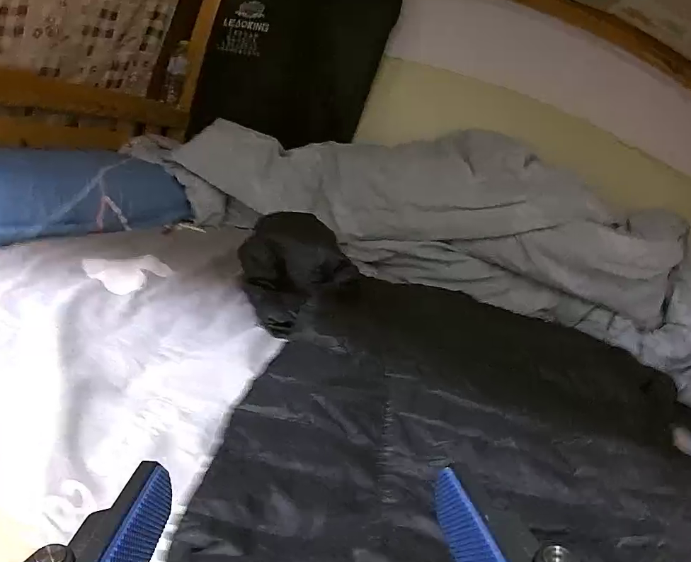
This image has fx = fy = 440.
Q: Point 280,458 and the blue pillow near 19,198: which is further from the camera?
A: Farther: the blue pillow near 19,198
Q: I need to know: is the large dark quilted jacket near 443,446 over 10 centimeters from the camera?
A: Yes
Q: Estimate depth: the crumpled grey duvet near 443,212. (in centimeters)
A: Roughly 81.1 centimeters from the viewpoint.
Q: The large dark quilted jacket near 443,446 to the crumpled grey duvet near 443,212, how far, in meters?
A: About 0.600 meters, straight-line.
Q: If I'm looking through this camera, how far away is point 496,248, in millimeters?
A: Somewhere near 799 millimeters.
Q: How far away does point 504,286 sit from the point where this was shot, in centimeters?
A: It's about 82.1 centimeters away.
